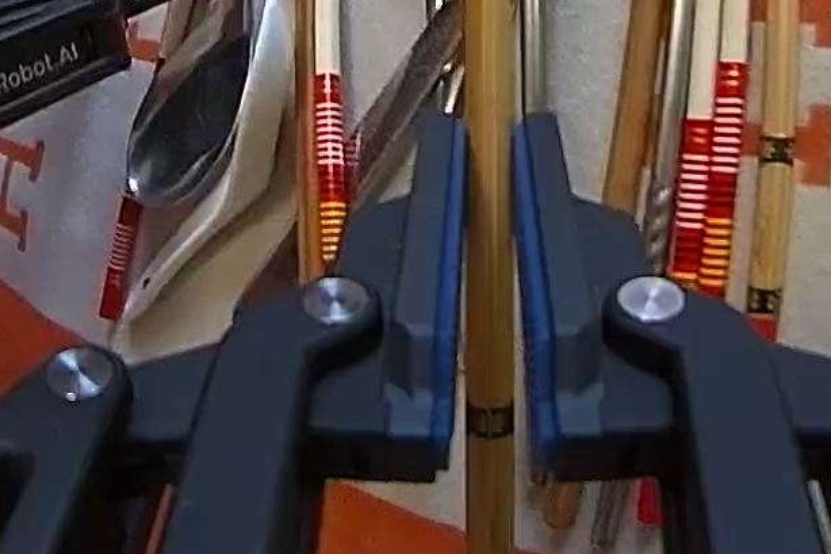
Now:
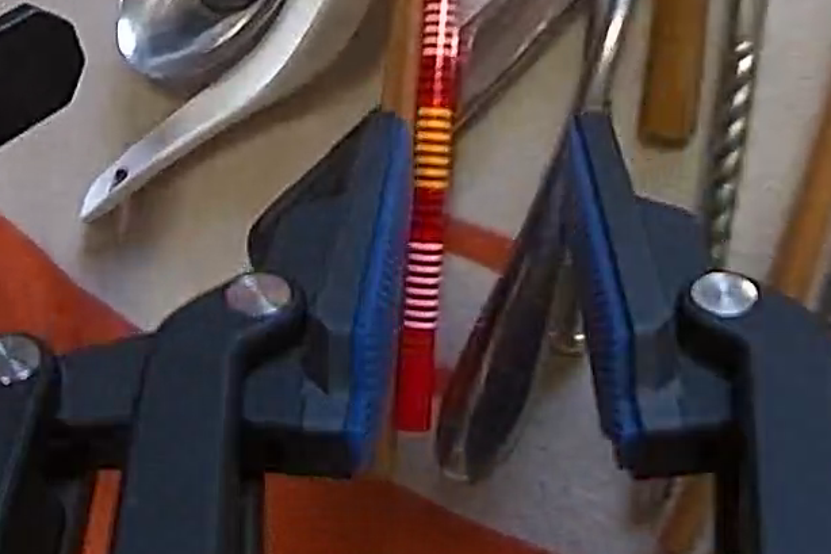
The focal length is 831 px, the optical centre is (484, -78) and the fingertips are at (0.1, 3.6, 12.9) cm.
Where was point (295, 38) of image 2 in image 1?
[235, 169]
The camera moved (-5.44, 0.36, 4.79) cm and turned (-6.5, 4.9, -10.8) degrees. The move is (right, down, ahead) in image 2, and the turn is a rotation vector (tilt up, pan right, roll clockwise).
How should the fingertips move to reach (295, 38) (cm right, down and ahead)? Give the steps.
In image 1: (235, 169)
Lens distortion: too large to triangulate
Depth ≈ 15.5 cm
Right of the camera = (x − centre x) × depth / focal length = (295 − 484) × 15.5 / 831 = -3.5 cm
Down from the camera = (y − centre y) × depth / focal length = (38 − (-78)) × 15.5 / 831 = 2.2 cm
Offset = (right, down, depth) − fingertips = (-3.5, 2.2, 15.5) − (0.1, 3.6, 12.9) = (-3.6, -1.4, 2.6) cm
Between the fingers? no
